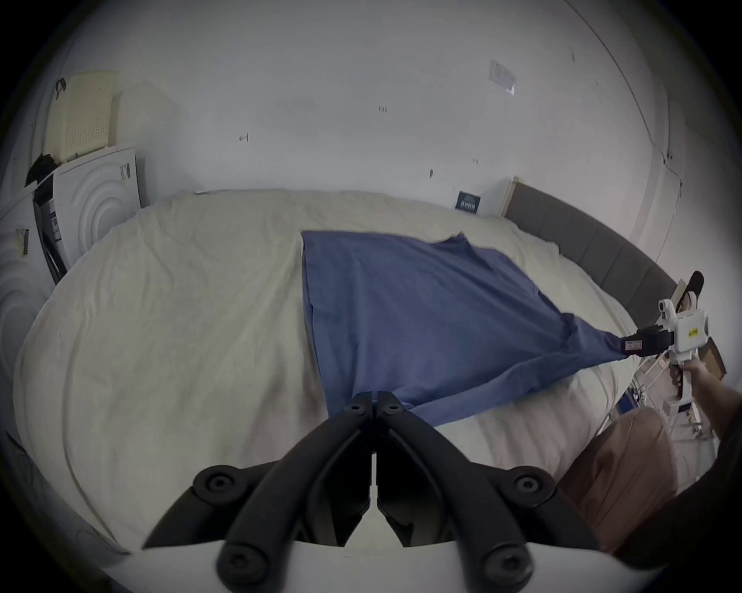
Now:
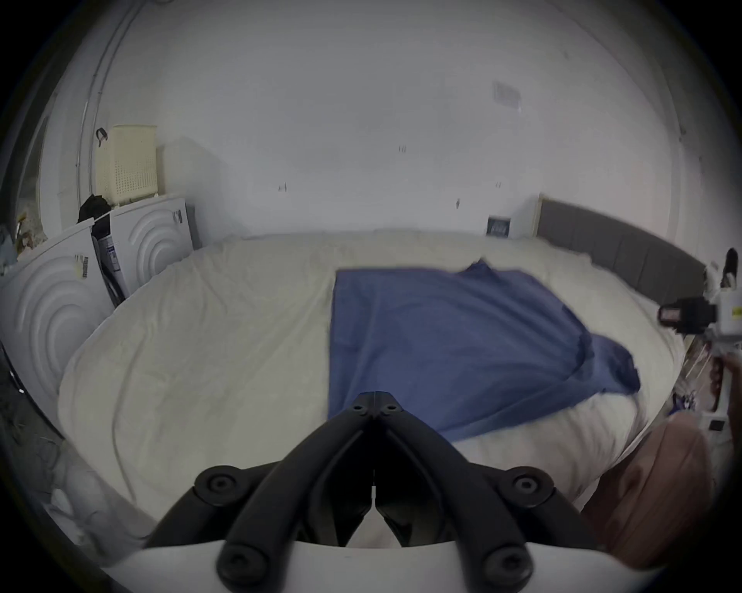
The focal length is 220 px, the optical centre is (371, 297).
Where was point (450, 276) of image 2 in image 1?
[427, 247]
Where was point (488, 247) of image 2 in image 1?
[460, 222]
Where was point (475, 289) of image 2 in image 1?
[456, 265]
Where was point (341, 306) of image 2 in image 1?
[312, 276]
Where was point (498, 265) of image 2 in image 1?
[475, 242]
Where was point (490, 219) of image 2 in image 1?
[461, 194]
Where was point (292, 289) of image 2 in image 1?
[251, 253]
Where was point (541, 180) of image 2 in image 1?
[517, 164]
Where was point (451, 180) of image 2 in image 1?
[428, 149]
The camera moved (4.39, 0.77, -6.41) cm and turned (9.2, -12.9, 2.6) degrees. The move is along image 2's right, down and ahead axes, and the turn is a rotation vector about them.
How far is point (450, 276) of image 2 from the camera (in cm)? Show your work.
Same point in image 1: (427, 247)
Lens distortion: small
Without the rotation = (427, 247) rotated by (-9.2, 12.9, -2.6) degrees = (480, 277)
Disparity in x = 480 - 450 = 30 px
Pixels from centre = 480 - 371 = 109 px
Depth = (focal length × move right - pixels from centre × move ahead) / disparity = (220 × 4.39 - 109 × (-6.41)) / 30 = (965.8 - (-698.69)) / 30 = 1664.49 / 30 = 55.5 cm
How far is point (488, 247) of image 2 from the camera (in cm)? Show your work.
Same point in image 1: (460, 222)
Lens distortion: too large to triangulate
Depth ≈ 89.3 cm
